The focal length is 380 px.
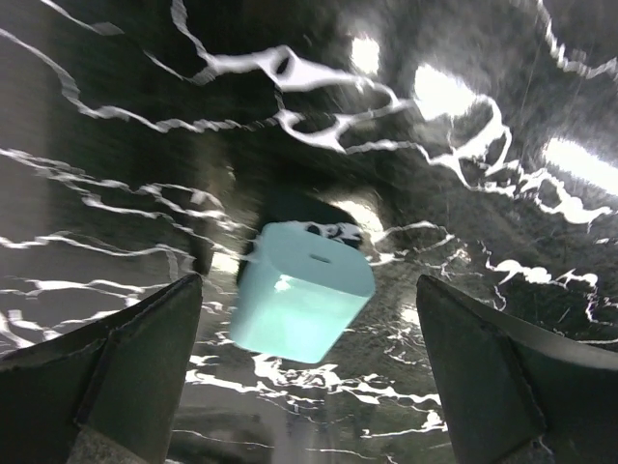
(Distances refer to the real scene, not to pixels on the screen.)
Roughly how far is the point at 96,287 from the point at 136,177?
0.190ft

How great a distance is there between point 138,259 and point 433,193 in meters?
0.115

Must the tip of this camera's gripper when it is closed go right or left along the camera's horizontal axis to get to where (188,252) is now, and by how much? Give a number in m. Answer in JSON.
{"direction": "left", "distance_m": 0.046}

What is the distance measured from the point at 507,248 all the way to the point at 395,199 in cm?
5.7

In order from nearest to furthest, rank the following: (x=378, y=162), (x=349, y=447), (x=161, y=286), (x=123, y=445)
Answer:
(x=123, y=445), (x=378, y=162), (x=161, y=286), (x=349, y=447)

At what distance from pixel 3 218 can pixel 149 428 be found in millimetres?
93

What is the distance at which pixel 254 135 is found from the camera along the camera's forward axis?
121mm

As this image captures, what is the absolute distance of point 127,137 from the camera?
0.118 m

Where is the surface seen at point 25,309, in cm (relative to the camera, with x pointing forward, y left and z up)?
(16.0, 12.3, -3.2)

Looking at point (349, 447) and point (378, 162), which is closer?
point (378, 162)

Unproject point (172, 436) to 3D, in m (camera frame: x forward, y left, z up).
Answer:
(0.231, 0.086, -0.123)

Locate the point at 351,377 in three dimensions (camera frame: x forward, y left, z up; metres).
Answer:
(0.205, -0.021, -0.077)

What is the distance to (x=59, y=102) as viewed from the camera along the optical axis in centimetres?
11.1

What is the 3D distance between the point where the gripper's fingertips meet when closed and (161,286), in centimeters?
6.1

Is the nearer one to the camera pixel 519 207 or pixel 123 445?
pixel 123 445

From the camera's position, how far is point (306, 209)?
138 mm

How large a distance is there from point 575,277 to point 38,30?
0.217 m

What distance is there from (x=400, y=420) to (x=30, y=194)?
0.227 m

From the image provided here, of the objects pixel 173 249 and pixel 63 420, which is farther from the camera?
pixel 173 249

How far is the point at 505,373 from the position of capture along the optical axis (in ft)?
0.266

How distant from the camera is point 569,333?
19.3 centimetres

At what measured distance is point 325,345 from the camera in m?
0.143

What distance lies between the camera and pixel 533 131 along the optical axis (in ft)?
0.412

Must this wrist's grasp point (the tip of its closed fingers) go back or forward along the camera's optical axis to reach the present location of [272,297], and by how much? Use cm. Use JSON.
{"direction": "back", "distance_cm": 2.3}

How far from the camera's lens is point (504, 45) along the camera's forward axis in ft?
0.358

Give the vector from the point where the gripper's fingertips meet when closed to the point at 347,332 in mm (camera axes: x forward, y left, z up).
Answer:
(32, -18, -27)

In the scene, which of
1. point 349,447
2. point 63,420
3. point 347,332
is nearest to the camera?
point 63,420
